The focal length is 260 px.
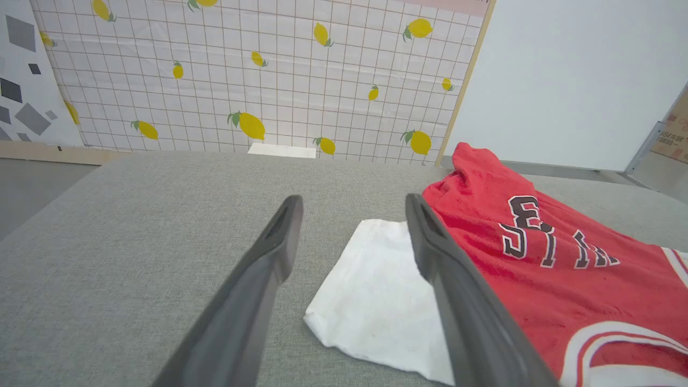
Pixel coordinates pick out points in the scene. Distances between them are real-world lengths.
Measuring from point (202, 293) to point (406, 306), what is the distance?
0.507 ft

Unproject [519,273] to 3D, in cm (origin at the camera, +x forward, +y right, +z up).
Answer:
(23.4, 16.0, -8.1)

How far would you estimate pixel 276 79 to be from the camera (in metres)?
0.733

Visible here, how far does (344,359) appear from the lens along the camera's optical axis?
0.168 metres

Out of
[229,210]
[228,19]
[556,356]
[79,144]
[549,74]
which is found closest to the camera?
[556,356]

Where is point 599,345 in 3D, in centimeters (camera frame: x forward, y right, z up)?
(18.7, 19.5, -12.2)

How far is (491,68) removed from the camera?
909 millimetres

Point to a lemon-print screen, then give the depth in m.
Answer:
(242,81), 0.730 m

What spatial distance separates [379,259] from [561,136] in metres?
1.246

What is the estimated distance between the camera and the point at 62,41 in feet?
2.105

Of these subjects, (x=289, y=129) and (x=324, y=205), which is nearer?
(x=324, y=205)

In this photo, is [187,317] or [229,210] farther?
[229,210]

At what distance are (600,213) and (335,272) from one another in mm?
430

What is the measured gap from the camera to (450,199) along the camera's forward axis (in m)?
0.318

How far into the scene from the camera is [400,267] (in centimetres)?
23.0

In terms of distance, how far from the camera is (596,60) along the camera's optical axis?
2.981 ft

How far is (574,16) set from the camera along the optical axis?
2.720 ft

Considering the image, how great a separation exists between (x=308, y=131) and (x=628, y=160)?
1474 mm
